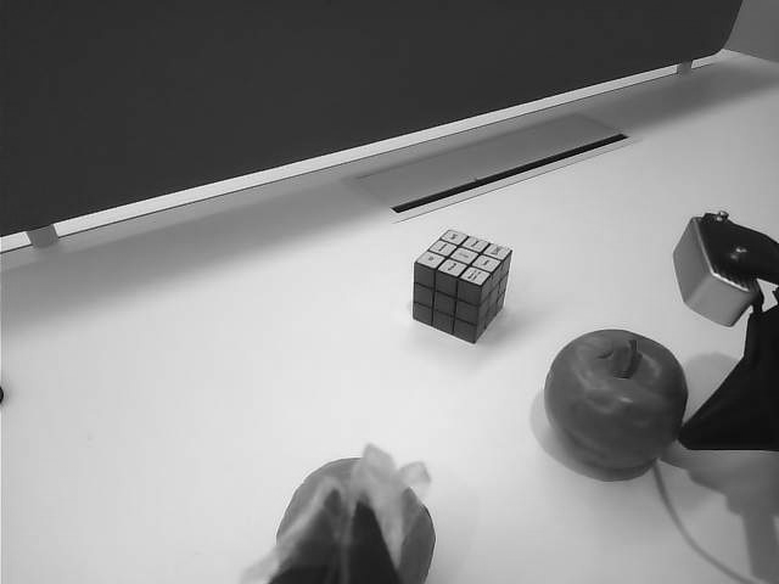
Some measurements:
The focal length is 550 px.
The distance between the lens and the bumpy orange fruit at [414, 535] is 247 mm.
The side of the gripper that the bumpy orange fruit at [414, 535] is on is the right.
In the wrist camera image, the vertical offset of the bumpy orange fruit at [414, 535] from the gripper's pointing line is 135 mm down.
